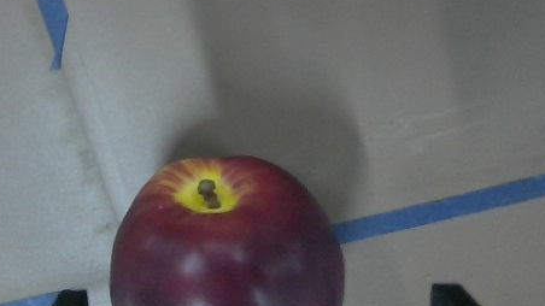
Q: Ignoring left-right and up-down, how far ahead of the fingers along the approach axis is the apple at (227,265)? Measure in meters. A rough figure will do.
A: around 0.01 meters
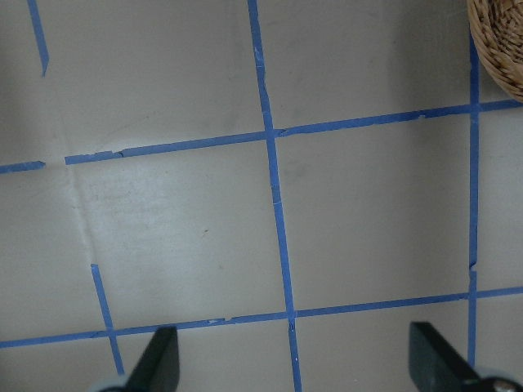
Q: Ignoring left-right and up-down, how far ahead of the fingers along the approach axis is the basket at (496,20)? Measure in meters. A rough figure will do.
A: around 0.26 meters
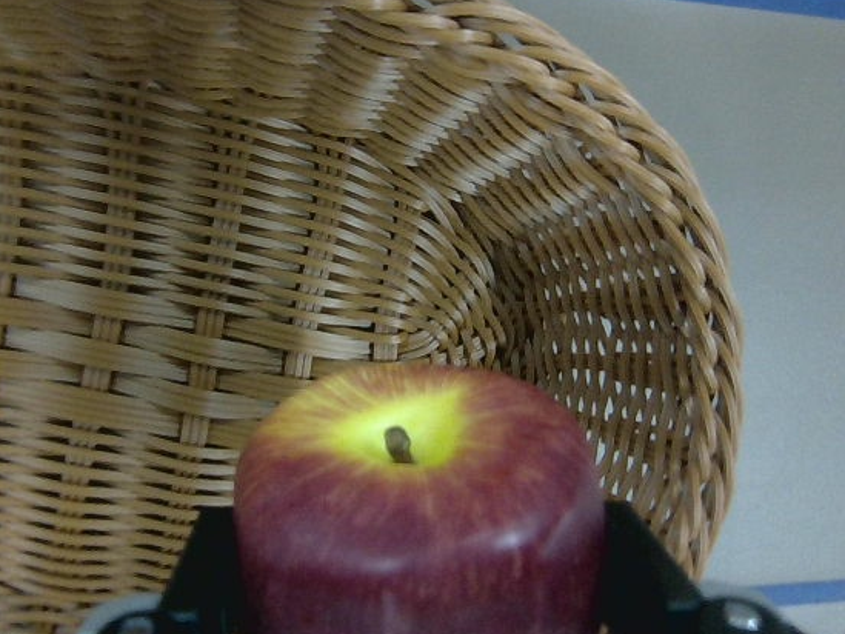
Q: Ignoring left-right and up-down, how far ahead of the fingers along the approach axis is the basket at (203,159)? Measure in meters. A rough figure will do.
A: around 0.07 meters
